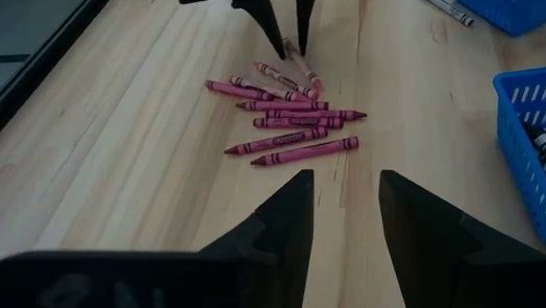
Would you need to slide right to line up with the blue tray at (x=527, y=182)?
Yes
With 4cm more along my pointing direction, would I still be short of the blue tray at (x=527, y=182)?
Yes
